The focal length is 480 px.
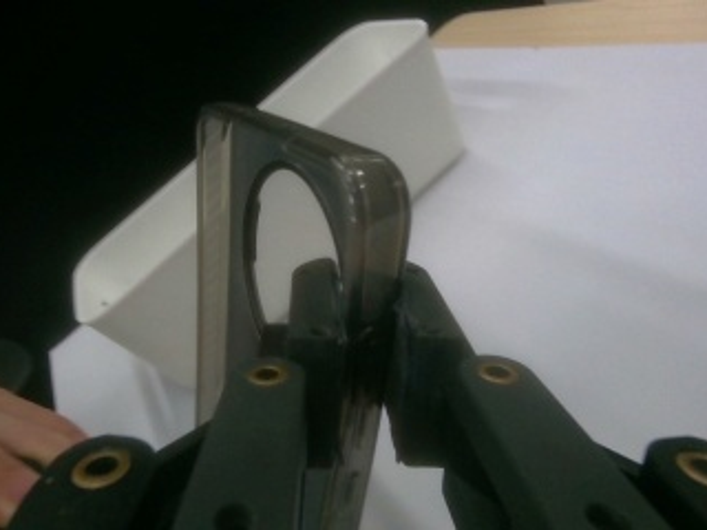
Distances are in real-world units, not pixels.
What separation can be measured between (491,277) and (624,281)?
0.062m

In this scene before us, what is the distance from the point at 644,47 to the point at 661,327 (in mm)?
225

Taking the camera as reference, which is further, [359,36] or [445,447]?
[359,36]

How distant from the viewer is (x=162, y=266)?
26.3 cm

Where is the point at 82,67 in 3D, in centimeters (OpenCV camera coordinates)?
(-42.3, -30.9, 71.2)

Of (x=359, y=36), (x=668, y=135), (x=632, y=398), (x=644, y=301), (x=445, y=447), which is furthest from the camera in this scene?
(x=359, y=36)

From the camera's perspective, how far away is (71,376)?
41.4cm

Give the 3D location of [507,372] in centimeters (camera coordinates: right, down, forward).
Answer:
(2.2, 1.6, 7.2)

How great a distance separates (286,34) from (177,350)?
766mm

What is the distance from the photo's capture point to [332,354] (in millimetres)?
75

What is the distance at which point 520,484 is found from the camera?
52 mm

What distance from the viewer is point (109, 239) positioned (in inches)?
13.08

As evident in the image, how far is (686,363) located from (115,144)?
81.2 centimetres

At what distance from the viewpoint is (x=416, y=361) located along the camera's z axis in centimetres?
7.7

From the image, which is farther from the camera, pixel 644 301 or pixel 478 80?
pixel 478 80

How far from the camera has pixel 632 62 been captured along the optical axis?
1.094 feet

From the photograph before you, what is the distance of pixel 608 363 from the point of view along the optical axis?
0.690 ft
